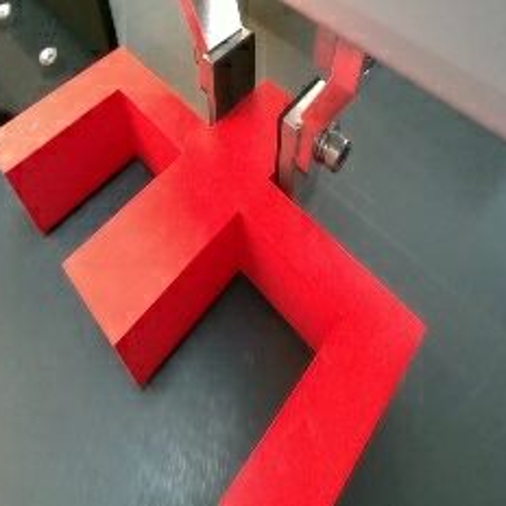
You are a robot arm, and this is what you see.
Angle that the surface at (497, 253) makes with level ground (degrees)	0
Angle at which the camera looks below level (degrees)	58
